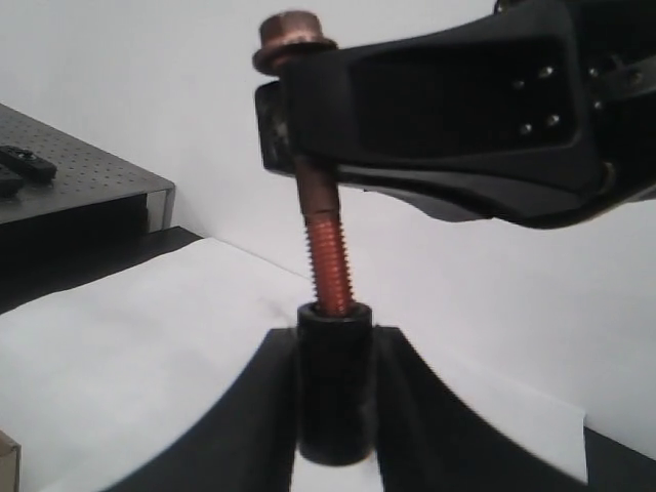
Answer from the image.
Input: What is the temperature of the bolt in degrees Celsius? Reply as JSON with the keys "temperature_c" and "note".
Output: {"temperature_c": null, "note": "The temperature can't be told from a photo."}
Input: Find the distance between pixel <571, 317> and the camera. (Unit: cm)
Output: approximately 57.9cm
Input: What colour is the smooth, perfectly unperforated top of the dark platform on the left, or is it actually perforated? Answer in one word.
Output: Perforated
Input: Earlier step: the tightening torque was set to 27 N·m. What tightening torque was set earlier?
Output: The tightening torque was set to 27 N·m.
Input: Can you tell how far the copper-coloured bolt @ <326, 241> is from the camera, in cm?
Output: approximately 10.8cm
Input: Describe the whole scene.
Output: A black mechanical gripper reaches in from the upper right and holds a copper-coloured bolt, with its threaded end pointing down at a black cylinder. Blurry dark fingers are at the bottom edge, close to the camera. Behind them are white sheet-like surfaces, and a dark platform with small holes in its top is on the left.
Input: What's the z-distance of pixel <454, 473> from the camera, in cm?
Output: approximately 6.4cm
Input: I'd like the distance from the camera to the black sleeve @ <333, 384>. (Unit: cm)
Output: approximately 10.1cm
